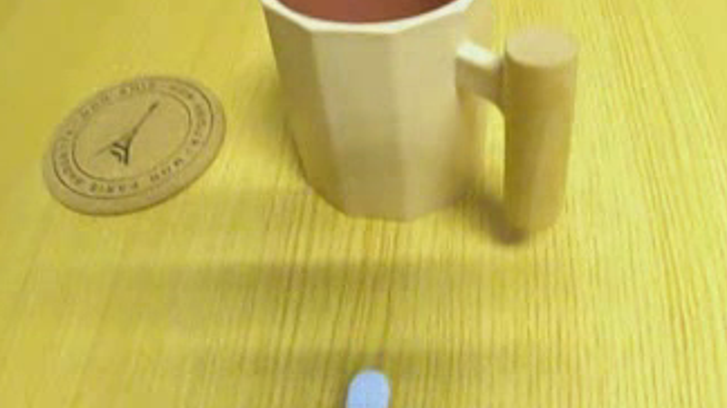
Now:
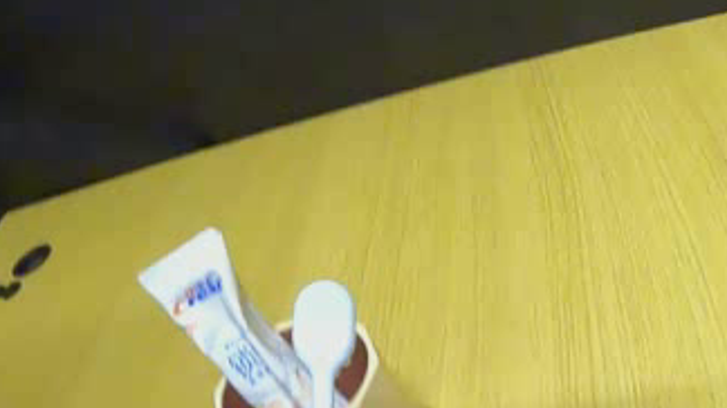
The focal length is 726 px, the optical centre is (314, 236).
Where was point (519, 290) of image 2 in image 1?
out of view
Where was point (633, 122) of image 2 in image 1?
out of view
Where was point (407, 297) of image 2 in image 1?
out of view
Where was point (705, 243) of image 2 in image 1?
out of view
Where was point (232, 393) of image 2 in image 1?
out of view
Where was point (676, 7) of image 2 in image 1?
out of view
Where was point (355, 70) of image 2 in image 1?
out of view
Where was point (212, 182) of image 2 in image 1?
out of view
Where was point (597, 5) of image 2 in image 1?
out of view
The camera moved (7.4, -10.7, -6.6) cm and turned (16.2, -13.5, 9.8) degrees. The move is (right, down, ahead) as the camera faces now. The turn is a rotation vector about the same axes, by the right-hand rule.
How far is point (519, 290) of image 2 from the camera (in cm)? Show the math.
Same point in image 1: out of view, so can't triangulate
Depth ≈ 40.9 cm
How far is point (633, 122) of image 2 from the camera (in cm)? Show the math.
Same point in image 1: out of view, so can't triangulate
Depth ≈ 47.9 cm
